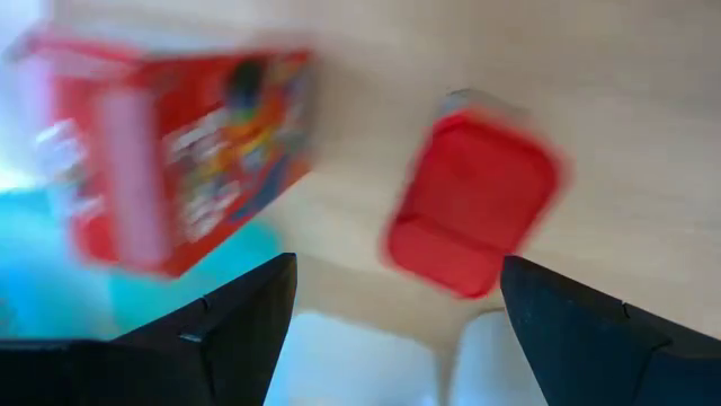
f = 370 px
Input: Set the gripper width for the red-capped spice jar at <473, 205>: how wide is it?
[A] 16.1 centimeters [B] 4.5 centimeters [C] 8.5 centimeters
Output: B
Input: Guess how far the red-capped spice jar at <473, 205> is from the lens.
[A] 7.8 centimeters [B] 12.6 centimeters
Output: B
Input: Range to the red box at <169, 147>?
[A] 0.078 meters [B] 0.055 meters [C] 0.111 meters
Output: C
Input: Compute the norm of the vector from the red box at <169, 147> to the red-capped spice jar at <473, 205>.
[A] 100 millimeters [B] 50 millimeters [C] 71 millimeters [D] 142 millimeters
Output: A
